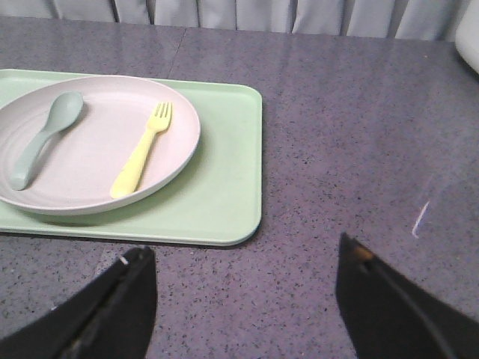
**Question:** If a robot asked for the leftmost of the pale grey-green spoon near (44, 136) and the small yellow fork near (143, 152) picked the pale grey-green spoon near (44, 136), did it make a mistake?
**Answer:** No.

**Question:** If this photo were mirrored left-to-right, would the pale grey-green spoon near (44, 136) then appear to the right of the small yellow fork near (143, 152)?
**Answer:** Yes.

